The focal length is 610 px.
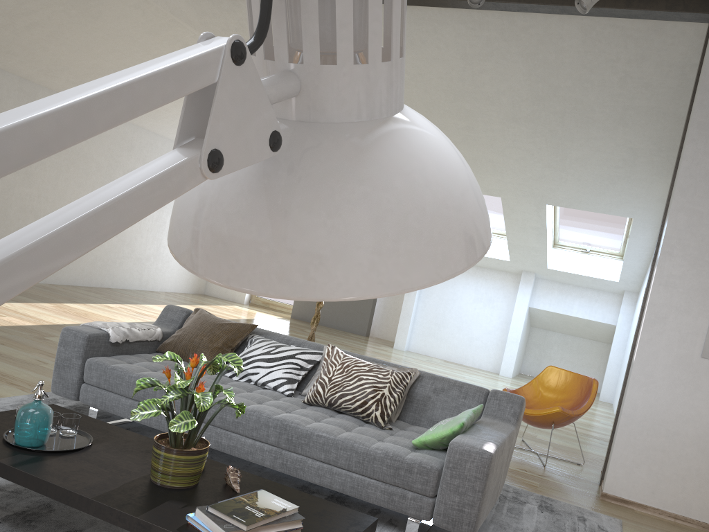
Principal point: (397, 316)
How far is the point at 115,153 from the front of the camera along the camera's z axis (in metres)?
9.97

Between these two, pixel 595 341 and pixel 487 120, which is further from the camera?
pixel 595 341

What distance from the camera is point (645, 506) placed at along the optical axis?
4.14m

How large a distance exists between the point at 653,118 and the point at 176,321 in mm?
4634

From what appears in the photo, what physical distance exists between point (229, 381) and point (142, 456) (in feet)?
4.07

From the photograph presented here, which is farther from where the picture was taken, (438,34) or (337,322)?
(337,322)

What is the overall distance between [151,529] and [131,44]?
25.4 ft

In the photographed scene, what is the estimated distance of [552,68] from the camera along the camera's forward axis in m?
5.59

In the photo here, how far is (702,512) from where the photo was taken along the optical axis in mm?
4037

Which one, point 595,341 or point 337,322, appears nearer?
point 595,341

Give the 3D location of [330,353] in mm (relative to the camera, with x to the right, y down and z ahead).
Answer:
(-382, 211, 3537)

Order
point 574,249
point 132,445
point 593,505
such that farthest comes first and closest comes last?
point 574,249 > point 593,505 > point 132,445

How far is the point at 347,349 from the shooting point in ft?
29.9

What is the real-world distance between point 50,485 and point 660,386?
3.60 meters

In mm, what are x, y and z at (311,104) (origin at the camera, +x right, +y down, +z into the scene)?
(-35, -86, 249)

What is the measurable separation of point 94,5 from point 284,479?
20.9 ft

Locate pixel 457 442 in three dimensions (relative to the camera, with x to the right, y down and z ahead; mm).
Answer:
(270, 561, 2752)

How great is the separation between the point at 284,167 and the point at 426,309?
33.6 ft

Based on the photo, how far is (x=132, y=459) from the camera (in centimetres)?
231

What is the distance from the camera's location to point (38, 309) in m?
6.93

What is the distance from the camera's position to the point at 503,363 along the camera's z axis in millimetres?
9874

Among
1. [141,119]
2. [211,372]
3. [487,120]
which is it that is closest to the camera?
[211,372]

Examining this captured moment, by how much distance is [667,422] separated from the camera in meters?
4.11
